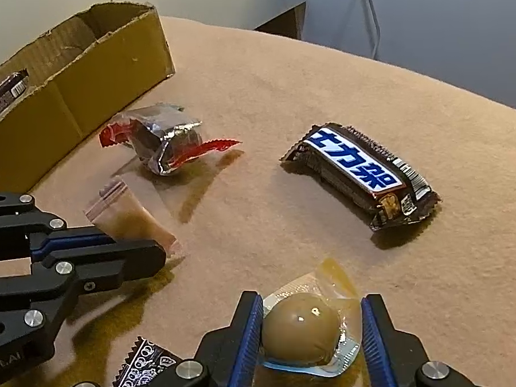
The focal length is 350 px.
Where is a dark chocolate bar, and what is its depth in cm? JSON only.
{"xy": [344, 157], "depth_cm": 16.8}
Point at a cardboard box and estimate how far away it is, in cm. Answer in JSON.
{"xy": [99, 59], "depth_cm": 20.7}
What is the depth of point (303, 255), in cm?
16.0
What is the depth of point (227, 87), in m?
0.248
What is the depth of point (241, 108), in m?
0.230
